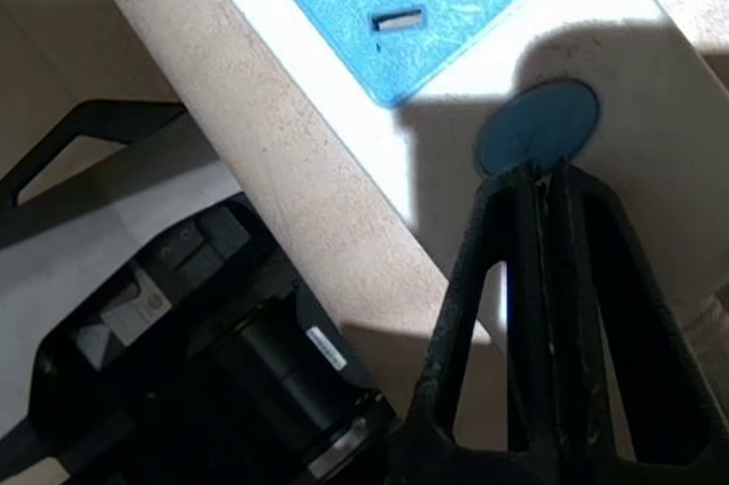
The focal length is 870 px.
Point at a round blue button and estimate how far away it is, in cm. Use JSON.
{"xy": [538, 122], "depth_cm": 14.0}
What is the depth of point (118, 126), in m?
0.65
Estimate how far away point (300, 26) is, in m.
0.15
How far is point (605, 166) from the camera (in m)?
0.14
